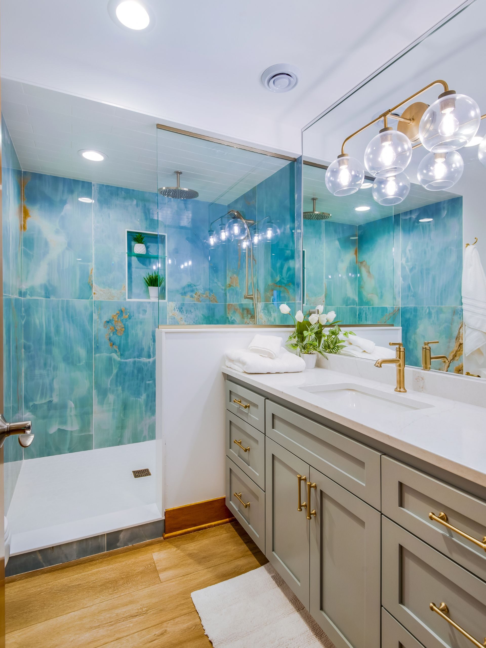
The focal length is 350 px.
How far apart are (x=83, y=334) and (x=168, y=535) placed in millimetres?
1733

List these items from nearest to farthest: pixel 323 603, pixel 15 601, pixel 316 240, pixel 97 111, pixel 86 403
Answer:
pixel 323 603, pixel 15 601, pixel 97 111, pixel 316 240, pixel 86 403

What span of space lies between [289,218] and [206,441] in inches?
62.9

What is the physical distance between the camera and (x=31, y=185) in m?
2.74

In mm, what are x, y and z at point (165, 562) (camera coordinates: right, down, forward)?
(-399, 1223, 1781)

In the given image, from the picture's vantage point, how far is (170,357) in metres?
2.03

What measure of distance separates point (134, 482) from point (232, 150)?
2.33 meters

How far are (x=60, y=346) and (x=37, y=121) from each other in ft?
5.36

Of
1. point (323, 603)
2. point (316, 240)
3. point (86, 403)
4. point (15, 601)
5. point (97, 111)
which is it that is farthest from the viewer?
point (86, 403)

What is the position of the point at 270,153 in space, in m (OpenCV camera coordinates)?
(0.18, -1.14, 2.34)

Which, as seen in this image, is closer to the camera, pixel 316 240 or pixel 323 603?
pixel 323 603

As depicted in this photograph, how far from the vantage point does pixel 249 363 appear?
73.1 inches

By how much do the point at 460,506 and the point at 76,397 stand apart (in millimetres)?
2853

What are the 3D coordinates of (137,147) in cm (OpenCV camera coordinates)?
(-69, -115, 227)

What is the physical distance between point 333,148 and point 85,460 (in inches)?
113

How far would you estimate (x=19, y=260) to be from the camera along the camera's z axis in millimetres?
2635

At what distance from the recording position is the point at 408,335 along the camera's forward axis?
1.59 meters

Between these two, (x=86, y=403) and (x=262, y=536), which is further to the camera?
(x=86, y=403)

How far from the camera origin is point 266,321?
7.84 ft

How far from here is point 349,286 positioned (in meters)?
2.04

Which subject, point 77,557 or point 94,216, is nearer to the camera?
point 77,557

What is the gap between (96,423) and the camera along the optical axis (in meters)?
2.99

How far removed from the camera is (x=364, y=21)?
4.83ft
